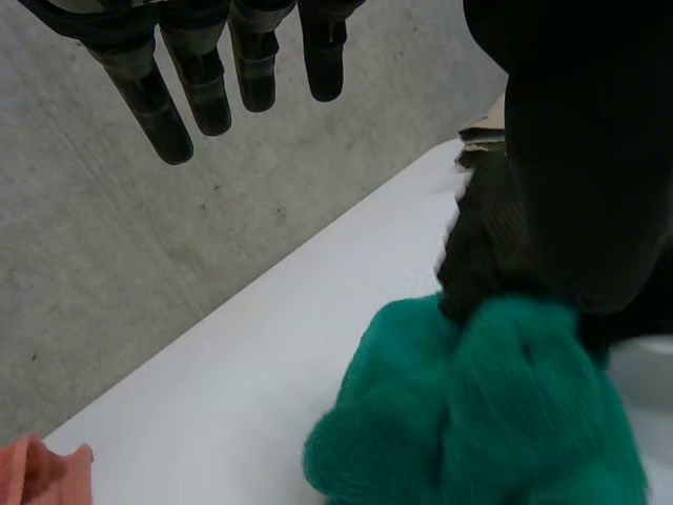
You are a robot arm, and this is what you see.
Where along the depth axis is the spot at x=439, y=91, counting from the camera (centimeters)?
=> 95.4 centimeters
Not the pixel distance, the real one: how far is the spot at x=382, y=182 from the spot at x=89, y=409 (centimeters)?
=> 65.2 centimeters
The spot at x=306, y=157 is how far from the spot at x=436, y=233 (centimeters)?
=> 33.8 centimeters
